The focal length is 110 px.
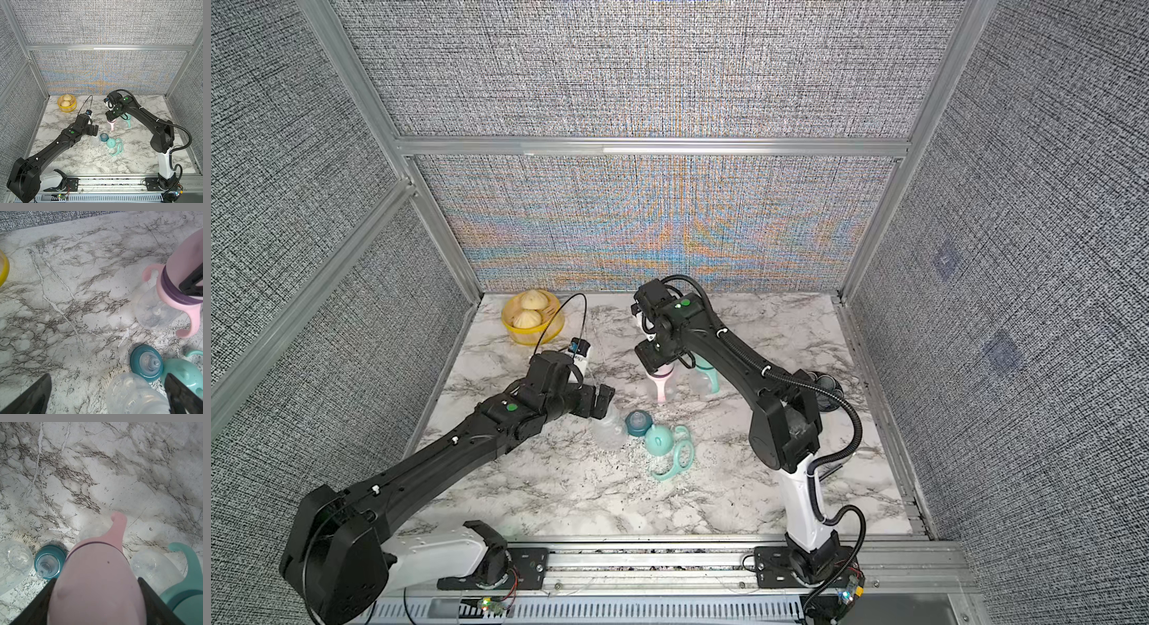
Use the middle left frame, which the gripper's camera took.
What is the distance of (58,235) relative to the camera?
338 mm

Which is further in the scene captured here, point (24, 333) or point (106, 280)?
point (106, 280)

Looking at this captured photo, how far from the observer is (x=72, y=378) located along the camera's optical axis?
0.216 m

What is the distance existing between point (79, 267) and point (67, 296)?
0.085m

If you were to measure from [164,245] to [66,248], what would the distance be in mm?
292

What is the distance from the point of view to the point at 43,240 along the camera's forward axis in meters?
0.329

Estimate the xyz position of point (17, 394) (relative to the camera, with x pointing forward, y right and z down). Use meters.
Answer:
(0.205, -0.149, 0.137)

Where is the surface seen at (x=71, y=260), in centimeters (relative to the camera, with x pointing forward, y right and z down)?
(31.0, -7.9, -13.1)

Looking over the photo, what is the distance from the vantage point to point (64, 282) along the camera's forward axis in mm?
286

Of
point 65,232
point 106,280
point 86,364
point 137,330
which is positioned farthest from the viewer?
point 65,232

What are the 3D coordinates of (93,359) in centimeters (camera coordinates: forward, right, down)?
(22.8, -1.5, 8.9)

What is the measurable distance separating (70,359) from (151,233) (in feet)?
1.354

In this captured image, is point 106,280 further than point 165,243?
No

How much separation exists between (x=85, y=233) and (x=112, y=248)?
0.312 feet

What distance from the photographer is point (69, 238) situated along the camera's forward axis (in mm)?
336

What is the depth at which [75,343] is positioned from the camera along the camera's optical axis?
23.7 cm

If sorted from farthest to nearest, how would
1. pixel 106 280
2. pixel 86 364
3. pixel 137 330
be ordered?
pixel 106 280
pixel 137 330
pixel 86 364

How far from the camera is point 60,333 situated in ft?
0.800

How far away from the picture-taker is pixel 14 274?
288 millimetres

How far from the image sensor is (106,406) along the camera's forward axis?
0.195 meters

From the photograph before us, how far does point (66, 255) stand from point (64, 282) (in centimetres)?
8.2

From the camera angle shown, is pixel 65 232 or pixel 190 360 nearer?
pixel 190 360

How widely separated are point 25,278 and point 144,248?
0.334m
